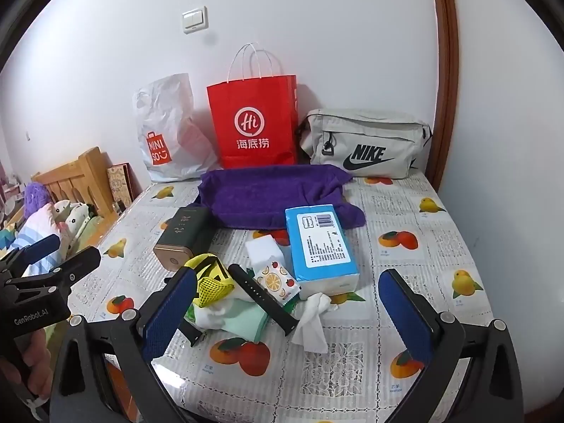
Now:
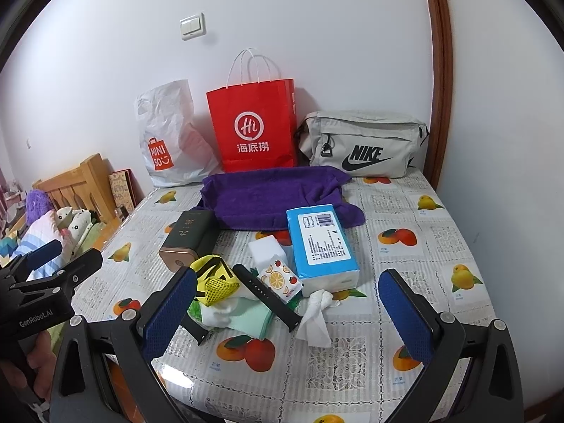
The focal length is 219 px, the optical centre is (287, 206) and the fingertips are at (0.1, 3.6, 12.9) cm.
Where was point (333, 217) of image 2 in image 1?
[333, 217]
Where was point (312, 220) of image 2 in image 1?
[311, 220]
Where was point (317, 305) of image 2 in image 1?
[314, 309]
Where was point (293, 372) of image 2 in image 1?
[287, 377]
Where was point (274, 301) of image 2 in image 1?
[270, 304]
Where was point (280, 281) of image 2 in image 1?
[277, 283]
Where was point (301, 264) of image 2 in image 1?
[299, 266]
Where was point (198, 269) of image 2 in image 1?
[194, 268]
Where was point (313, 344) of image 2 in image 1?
[309, 349]
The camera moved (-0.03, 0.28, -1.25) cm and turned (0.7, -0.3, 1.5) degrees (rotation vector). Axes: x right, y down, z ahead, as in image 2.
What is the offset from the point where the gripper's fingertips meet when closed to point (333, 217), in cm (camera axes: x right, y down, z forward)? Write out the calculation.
In image 1: (333, 217)
Lens distortion: small
Without the rotation = (333, 217) rotated by (-0.7, 0.3, -1.5) degrees = (335, 218)
Disparity in x = 335 - 333 = 2 px, too small to triangulate
Estimated depth ≈ 38.3 cm
Right of the camera ≈ 8.2 cm
Down from the camera ≈ 1.8 cm
From the fingertips = (right, down, depth) - fingertips = (8.2, 1.8, 38.3) - (0.1, 3.6, 12.9) = (8.1, -1.8, 25.4) cm
Would closing now pinch that exact spot? no
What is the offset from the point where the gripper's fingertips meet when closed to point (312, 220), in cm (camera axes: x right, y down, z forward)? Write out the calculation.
In image 1: (311, 220)
Lens distortion: small
Without the rotation = (311, 220) rotated by (-0.7, 0.3, -1.5) degrees = (313, 222)
Disparity in y = 222 - 220 = 2 px, too small to triangulate
Estimated depth ≈ 37.8 cm
Right of the camera = (x - centre x) × depth / focal length = (312 - 287) × 37.8 / 219 = 4.3 cm
Down from the camera = (y - centre y) × depth / focal length = (220 - 206) × 37.8 / 219 = 2.4 cm
From the fingertips = (right, down, depth) - fingertips = (4.3, 2.4, 37.8) - (0.1, 3.6, 12.9) = (4.2, -1.2, 24.9) cm
Would closing now pinch that exact spot? no
